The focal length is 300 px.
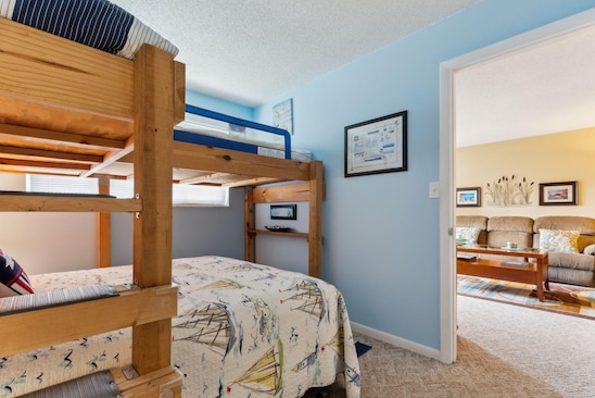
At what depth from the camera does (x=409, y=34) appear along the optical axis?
2.37 metres

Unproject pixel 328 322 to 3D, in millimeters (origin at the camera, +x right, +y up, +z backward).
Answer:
(163, -677, -1667)

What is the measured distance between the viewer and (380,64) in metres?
2.54

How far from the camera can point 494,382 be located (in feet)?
6.33

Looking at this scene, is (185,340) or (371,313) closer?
(185,340)

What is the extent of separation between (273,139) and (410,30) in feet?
5.89

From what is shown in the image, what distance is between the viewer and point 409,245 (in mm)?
2347

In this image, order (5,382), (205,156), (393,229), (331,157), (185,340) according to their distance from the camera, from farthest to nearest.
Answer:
(331,157)
(393,229)
(205,156)
(185,340)
(5,382)

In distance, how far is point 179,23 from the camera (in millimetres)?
2077

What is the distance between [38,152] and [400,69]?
8.02 ft

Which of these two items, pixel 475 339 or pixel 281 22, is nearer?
pixel 281 22

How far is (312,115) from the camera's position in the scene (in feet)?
10.2

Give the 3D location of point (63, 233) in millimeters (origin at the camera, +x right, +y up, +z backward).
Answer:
(-1936, -281, -2359)

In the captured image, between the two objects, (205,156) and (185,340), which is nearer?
(185,340)

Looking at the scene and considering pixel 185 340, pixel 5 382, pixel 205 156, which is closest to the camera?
pixel 5 382

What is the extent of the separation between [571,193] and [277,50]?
5309 mm

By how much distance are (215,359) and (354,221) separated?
70.5 inches

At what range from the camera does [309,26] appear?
2190mm

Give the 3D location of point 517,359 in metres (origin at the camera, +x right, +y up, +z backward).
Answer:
(1.56, -1.14, -2.25)

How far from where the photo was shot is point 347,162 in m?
2.77

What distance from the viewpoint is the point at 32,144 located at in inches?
50.0

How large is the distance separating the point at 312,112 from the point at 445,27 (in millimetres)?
1312

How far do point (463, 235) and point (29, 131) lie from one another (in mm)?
5991
